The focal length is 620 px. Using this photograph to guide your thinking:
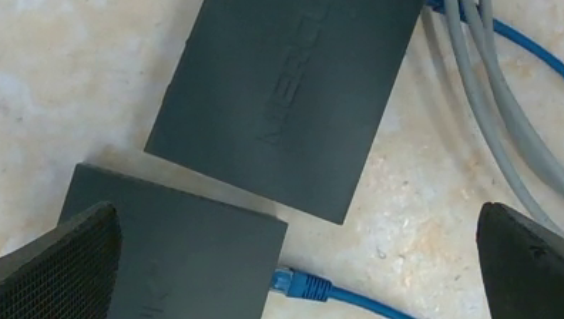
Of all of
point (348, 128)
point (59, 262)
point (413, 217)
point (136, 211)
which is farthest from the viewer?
point (413, 217)

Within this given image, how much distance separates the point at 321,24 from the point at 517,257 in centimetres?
19.2

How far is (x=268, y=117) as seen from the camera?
11.34 inches

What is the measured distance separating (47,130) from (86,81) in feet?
0.094

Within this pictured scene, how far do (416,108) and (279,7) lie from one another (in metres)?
0.096

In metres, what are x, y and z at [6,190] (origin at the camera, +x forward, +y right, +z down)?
(0.287, -0.127, 0.014)

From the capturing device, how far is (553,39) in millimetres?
348

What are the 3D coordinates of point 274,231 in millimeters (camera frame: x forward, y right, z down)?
(289, -3, 33)

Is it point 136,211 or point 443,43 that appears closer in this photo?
point 136,211

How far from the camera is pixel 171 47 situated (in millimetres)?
302

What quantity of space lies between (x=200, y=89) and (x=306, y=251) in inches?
3.98

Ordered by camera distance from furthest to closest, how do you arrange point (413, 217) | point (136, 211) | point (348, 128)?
point (413, 217)
point (348, 128)
point (136, 211)

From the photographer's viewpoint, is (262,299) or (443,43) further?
(443,43)

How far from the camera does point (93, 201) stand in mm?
271

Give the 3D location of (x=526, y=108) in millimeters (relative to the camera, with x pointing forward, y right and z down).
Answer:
(345, 139, -29)

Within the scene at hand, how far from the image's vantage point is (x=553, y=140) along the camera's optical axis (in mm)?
349

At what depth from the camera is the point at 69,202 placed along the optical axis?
268 mm

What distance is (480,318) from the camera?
13.44 inches

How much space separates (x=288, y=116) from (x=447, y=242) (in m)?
0.119

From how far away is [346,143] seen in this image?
0.973 feet

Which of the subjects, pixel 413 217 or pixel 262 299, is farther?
pixel 413 217

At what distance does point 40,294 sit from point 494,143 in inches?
10.51

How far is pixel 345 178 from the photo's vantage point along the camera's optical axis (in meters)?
0.296
